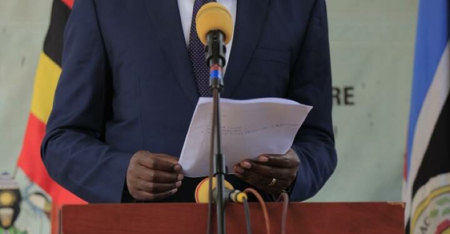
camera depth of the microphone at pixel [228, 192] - 1459 millimetres
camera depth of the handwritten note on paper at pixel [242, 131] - 1583 millimetres
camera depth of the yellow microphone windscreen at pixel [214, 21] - 1509 millimetres
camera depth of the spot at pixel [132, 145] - 2005 millimetres
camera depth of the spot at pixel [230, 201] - 1456 millimetres
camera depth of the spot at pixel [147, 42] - 2033 millimetres
